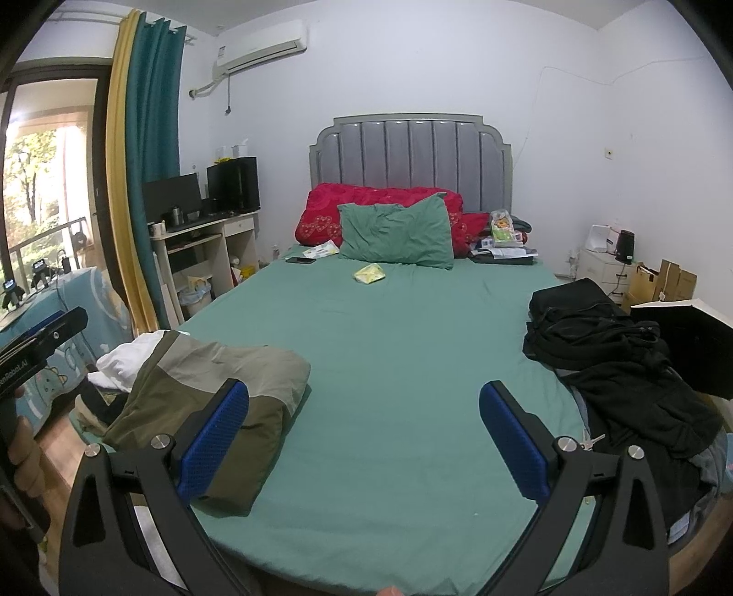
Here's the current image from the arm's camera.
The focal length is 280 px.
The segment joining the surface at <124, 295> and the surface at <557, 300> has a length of 220 centimeters.
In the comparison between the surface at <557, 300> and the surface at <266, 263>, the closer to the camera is the surface at <557, 300>.
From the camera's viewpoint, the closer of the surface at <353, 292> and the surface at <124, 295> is the surface at <353, 292>.
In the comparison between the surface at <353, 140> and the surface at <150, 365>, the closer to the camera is the surface at <150, 365>.
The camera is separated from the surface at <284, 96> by 171 centimeters.
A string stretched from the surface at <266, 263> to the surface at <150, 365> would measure 201 centimeters.
